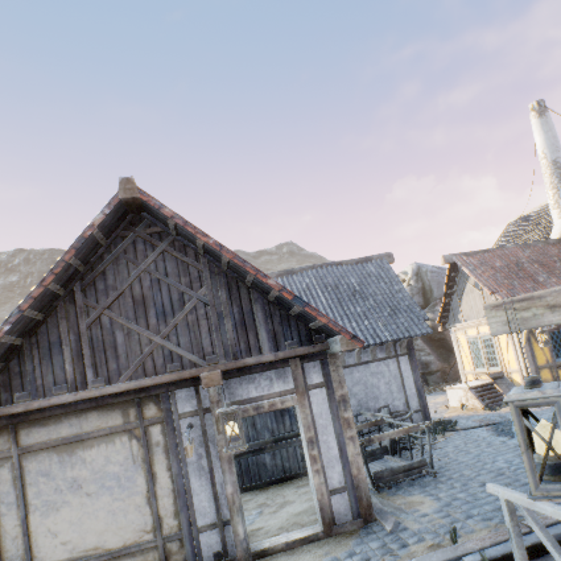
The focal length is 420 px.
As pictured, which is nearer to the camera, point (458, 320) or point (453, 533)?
point (453, 533)

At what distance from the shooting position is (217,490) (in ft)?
21.4

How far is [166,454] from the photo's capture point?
654 centimetres

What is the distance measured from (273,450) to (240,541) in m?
4.42

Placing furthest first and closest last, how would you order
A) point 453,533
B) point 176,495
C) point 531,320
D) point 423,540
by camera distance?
1. point 176,495
2. point 423,540
3. point 453,533
4. point 531,320

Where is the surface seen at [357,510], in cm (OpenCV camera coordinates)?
(128, 386, 673)

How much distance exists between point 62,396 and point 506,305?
242 inches

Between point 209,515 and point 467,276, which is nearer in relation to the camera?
point 209,515

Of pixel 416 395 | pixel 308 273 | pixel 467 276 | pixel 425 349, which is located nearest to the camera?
pixel 416 395

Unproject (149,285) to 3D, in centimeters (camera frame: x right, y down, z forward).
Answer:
(-207, 12, 686)

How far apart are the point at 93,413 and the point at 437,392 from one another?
58.9 ft

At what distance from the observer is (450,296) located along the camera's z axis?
1775cm

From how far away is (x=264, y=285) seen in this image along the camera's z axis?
6.65 metres

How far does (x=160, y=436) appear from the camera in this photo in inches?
259

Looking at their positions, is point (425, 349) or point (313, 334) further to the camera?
point (425, 349)

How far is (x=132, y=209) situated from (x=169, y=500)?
15.1ft

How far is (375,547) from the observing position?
5891mm

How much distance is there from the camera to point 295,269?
1476 centimetres

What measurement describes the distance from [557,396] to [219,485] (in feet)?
19.0

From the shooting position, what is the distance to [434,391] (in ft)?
68.5

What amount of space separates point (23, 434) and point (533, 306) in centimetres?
697

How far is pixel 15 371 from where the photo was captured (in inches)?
247

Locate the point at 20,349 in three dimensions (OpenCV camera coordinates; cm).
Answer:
(-380, 104, 632)
